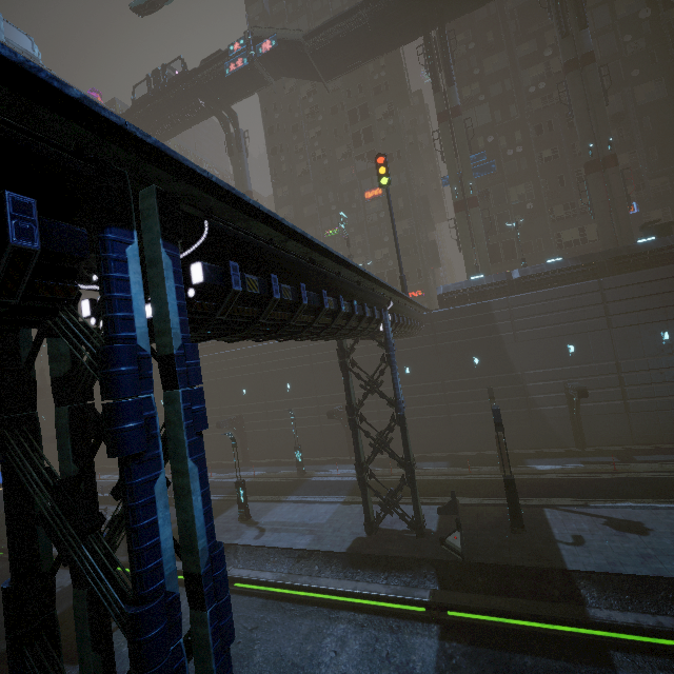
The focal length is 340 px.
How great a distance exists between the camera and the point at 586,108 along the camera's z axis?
2828cm

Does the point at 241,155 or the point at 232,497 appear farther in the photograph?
the point at 241,155

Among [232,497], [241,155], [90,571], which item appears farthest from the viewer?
[241,155]

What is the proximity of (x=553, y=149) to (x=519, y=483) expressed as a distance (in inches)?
1341

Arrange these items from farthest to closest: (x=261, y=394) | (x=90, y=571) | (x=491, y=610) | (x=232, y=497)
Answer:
(x=261, y=394)
(x=232, y=497)
(x=491, y=610)
(x=90, y=571)

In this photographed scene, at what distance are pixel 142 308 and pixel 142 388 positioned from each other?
3.40ft

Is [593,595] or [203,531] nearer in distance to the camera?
[203,531]

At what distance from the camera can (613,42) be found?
33219 millimetres

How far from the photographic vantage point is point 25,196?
333 centimetres

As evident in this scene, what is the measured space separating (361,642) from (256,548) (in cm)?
781

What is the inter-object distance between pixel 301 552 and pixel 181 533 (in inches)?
580

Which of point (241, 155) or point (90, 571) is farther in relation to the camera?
point (241, 155)

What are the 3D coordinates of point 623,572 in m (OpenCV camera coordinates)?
(10.32, 8.46, 12.12)

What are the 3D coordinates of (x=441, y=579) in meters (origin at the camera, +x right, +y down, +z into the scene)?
(4.37, 10.13, 14.06)

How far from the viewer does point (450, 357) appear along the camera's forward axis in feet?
93.0

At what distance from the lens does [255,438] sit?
35.8 meters

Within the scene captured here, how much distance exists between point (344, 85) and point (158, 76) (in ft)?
71.6

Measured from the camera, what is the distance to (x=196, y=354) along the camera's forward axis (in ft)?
16.6

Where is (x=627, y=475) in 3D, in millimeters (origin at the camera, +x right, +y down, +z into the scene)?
(16667, 7955, 19359)

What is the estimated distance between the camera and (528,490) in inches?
766

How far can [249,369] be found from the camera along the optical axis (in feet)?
118

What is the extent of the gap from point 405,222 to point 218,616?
41704 mm

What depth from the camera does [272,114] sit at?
4647 cm
